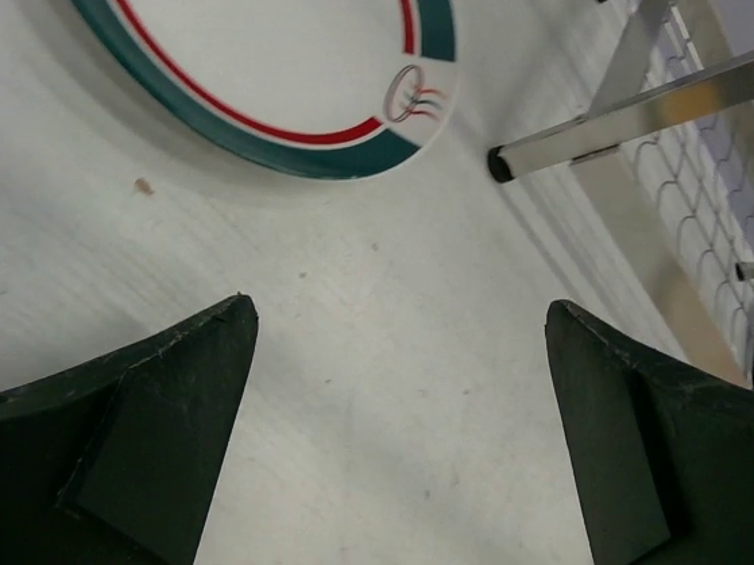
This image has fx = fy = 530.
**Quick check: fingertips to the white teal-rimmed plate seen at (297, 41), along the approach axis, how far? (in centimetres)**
14.6 cm.

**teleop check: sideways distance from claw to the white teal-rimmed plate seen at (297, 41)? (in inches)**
2.0 in to the left.

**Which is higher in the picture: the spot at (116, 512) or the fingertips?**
The fingertips.

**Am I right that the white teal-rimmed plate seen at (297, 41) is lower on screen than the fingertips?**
No.

